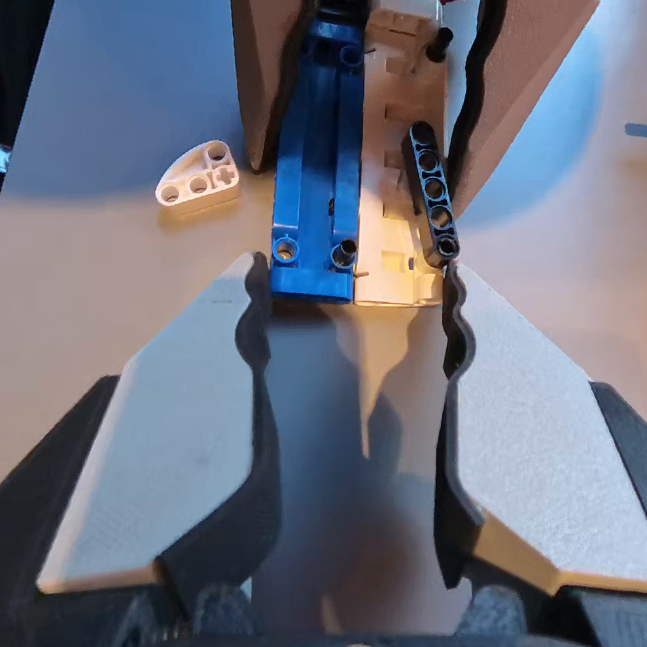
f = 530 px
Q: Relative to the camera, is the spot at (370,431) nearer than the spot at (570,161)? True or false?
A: true
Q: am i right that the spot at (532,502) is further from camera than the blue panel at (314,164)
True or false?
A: false
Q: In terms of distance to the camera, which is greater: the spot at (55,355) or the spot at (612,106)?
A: spot at (612,106)
